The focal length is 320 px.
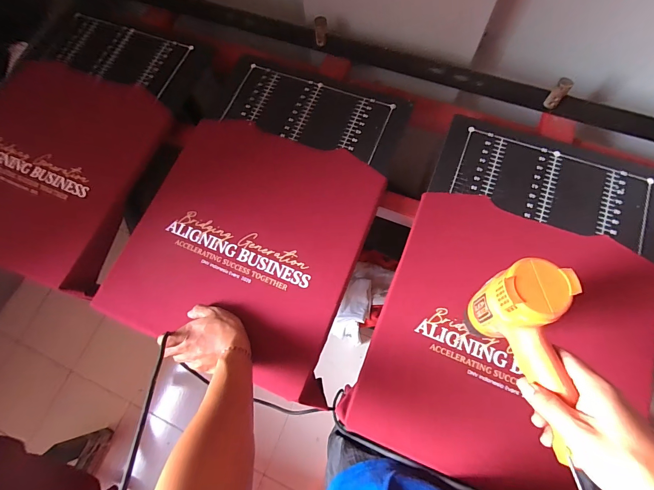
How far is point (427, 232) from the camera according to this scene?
1.837 ft

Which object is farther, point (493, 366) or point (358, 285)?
point (358, 285)

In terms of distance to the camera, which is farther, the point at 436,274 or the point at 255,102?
the point at 255,102

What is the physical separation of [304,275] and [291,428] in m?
1.07

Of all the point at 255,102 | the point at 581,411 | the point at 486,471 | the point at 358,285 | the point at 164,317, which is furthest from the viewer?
the point at 358,285

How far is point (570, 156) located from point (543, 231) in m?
0.17

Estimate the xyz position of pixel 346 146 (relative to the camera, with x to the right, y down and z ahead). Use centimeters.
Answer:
(3.8, -19.1, 63.1)

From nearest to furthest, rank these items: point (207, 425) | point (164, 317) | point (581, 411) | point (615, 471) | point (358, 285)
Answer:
point (615, 471) < point (581, 411) < point (207, 425) < point (164, 317) < point (358, 285)

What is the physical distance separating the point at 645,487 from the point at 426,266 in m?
0.35

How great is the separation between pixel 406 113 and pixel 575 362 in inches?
20.19

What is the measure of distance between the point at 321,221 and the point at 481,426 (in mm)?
405

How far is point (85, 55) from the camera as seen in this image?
0.76m

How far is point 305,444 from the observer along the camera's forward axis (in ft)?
4.40

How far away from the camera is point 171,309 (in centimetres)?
54.6

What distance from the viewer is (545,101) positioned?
23.94 inches

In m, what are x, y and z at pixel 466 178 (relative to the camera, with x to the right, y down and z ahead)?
(0.258, -0.122, 0.594)

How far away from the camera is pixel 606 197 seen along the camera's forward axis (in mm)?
562

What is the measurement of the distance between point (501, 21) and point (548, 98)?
18.4cm

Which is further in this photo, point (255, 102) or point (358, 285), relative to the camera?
point (358, 285)

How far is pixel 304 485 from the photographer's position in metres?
1.29

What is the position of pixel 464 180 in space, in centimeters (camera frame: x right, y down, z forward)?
(25.5, -12.0, 59.3)

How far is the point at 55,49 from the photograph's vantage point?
82.6cm

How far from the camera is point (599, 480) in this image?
9.91 inches
